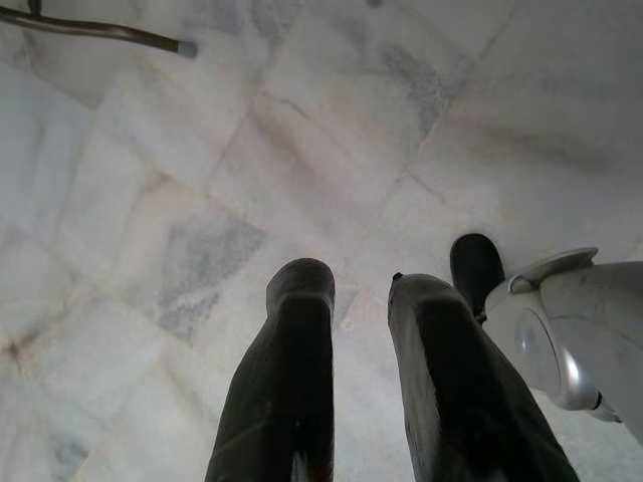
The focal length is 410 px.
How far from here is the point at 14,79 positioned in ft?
2.809

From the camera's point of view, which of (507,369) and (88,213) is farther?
(88,213)

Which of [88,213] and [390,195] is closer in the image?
[390,195]

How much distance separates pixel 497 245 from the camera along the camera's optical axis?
61.4 centimetres

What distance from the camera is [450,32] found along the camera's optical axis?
616mm

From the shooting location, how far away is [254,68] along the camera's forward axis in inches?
27.19

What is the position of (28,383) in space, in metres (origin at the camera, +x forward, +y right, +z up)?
(0.849, -0.623, -0.302)

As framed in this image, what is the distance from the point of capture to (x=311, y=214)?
2.221 feet

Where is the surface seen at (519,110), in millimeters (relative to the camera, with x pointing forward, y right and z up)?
(598, 285, 189)

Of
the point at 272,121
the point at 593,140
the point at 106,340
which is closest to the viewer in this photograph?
the point at 593,140

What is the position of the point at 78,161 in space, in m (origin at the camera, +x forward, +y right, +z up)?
(0.804, -0.490, 0.155)

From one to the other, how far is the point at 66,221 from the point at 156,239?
0.710 feet

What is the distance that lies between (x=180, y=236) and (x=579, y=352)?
0.661 metres

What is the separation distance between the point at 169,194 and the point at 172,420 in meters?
0.421

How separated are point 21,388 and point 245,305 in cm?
55.8

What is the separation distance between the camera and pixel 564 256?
10.92 inches

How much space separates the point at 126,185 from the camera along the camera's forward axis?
30.17 inches

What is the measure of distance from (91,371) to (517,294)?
0.819 m

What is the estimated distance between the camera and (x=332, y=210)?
0.669 metres

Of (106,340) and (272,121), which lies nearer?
(272,121)

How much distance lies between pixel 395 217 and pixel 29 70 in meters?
0.820

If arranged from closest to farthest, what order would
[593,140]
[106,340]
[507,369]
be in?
[507,369] → [593,140] → [106,340]

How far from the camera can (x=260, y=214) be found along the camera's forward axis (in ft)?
2.292
